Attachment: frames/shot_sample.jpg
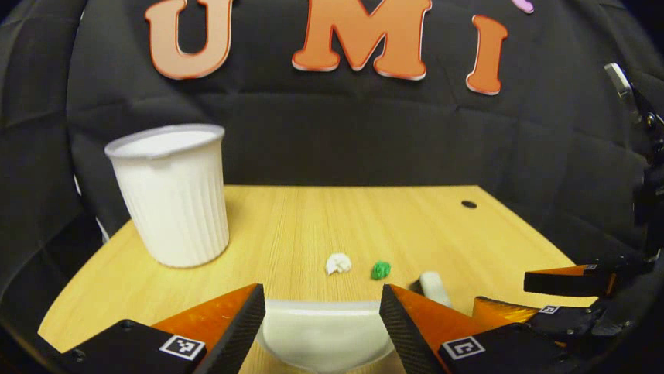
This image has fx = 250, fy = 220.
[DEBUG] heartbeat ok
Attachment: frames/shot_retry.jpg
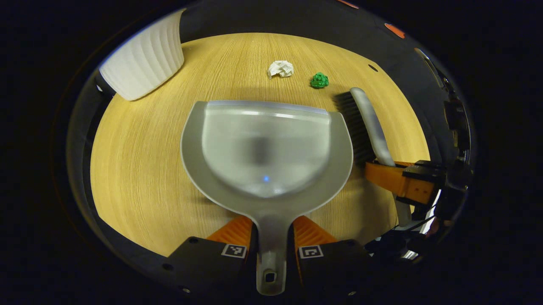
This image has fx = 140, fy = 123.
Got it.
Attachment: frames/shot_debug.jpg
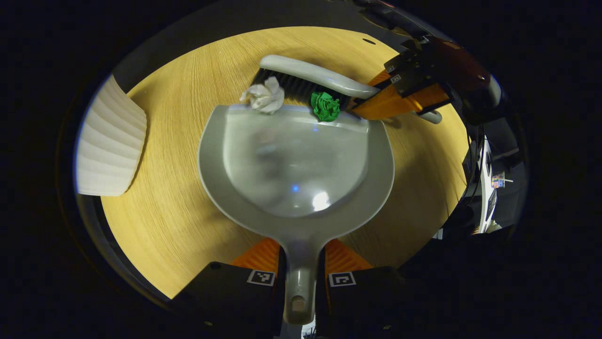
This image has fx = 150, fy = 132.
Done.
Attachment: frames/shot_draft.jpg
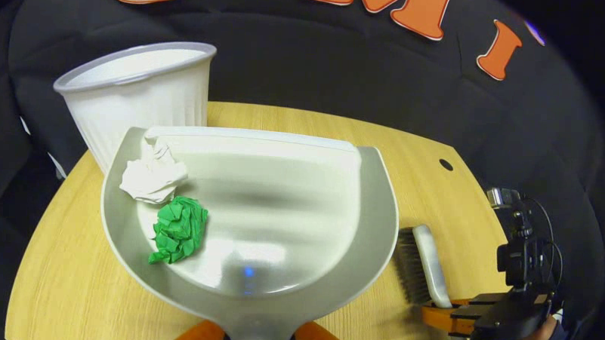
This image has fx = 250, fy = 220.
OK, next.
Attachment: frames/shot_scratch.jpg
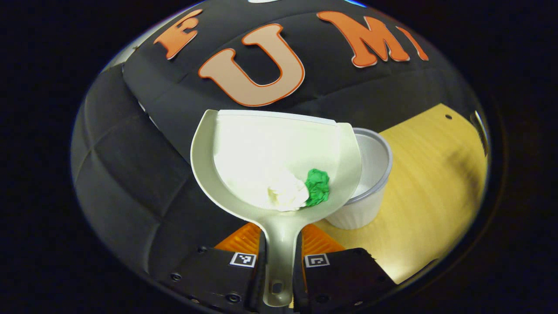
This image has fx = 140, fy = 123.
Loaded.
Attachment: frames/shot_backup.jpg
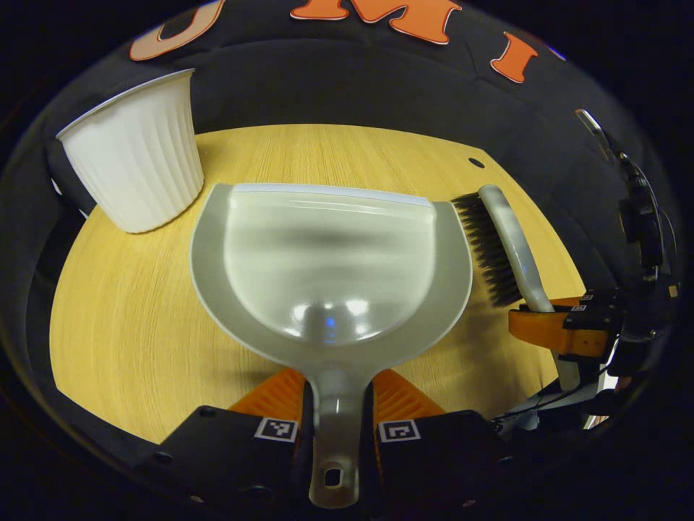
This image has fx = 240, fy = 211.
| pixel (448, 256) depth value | 169 millimetres |
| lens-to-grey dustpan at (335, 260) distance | 172 millimetres |
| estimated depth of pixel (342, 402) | 91 millimetres |
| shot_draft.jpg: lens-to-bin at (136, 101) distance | 186 millimetres |
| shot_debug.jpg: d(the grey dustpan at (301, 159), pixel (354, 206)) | 82 millimetres |
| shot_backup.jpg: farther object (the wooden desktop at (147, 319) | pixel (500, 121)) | Pixel (500, 121) |
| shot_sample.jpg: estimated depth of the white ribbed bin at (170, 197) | 287 millimetres |
